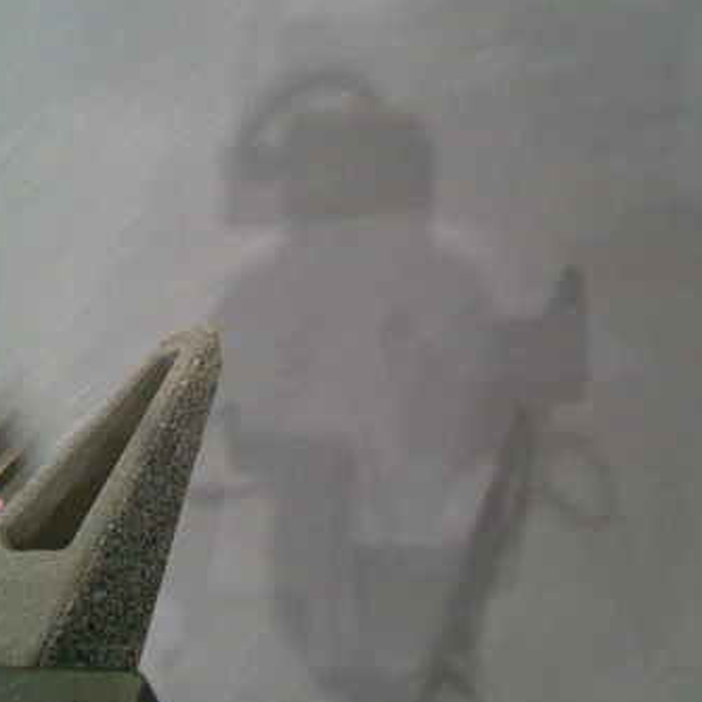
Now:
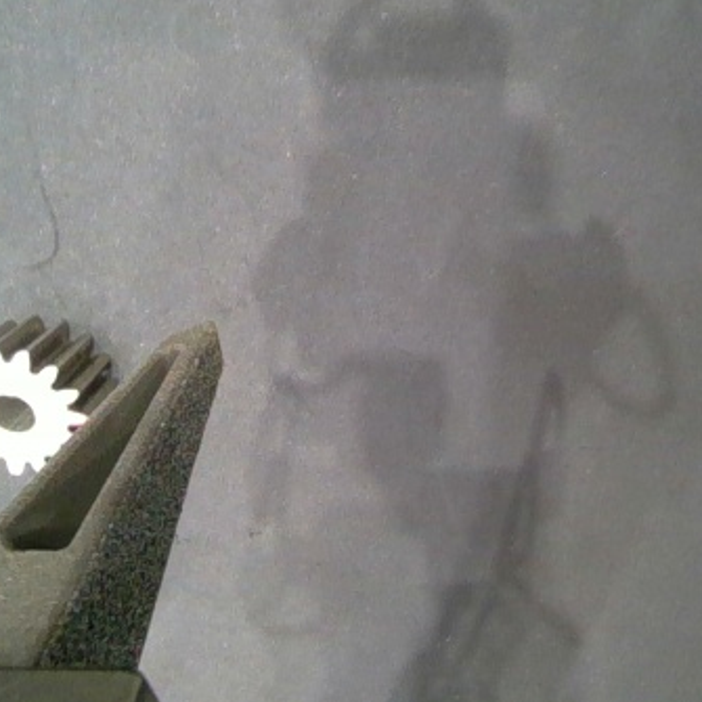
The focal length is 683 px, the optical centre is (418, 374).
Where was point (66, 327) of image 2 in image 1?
out of view
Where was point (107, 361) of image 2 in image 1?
[20, 451]
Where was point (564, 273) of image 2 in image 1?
[532, 381]
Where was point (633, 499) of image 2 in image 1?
[585, 618]
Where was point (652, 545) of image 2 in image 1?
[601, 667]
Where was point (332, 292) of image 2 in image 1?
[289, 386]
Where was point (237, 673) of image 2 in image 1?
out of view
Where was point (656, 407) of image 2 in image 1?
[613, 522]
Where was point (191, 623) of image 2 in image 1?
out of view
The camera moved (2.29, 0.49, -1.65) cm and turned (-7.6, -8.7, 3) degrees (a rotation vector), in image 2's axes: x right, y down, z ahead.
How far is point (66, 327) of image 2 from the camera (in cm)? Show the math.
Same point in image 1: out of view, so can't triangulate
Depth by eye: about 25.3 cm
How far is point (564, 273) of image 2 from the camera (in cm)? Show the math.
Same point in image 1: (532, 381)
Lens distortion: small
With the camera's turn undone = (532, 381) rotated by (7.6, 8.7, -3) degrees = (642, 279)
Shift in x = 642 - 564 = 78 px
Pixels from centre = 642 - 418 = 224 px
Depth = (focal length * move right - pixels from centre * move ahead) / shift = (683 * 2.29 - 224 * (-1.65)) / 78 = (1564.07 - (-369.6)) / 78 = 1933.67 / 78 = 24.8 cm
